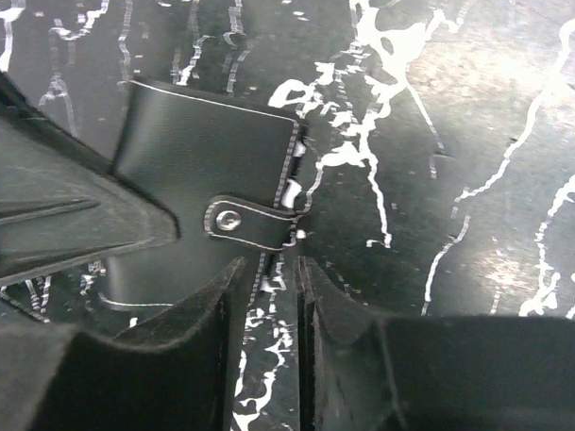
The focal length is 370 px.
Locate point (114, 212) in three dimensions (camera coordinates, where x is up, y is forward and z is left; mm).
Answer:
(1, 152, 71)

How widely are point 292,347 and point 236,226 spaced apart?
8.0 centimetres

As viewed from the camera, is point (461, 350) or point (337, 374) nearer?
point (461, 350)

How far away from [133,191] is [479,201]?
146 mm

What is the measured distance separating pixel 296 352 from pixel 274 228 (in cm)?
7.8

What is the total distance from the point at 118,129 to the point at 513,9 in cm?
20.0

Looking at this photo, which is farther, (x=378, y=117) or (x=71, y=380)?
(x=378, y=117)

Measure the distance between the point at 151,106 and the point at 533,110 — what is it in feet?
0.490

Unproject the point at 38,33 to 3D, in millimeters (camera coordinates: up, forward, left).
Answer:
(107, 219, 147)

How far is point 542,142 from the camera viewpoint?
0.145 m

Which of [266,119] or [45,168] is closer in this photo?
[45,168]

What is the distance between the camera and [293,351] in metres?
0.206

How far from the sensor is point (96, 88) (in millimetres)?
213

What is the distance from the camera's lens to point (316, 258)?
0.621 ft

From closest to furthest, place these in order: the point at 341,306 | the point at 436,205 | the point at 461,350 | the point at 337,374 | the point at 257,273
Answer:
the point at 461,350, the point at 337,374, the point at 341,306, the point at 436,205, the point at 257,273

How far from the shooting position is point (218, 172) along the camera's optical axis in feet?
0.532

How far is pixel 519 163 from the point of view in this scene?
149mm

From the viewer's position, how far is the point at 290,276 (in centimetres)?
19.6

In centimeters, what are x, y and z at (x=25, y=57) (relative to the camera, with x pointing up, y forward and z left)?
(9.6, 22.7, 15.9)

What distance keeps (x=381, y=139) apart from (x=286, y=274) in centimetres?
8.4

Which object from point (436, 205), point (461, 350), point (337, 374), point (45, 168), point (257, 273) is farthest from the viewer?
point (257, 273)

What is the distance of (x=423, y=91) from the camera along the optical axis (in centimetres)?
15.6

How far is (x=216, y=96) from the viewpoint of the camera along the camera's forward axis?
15.2 centimetres
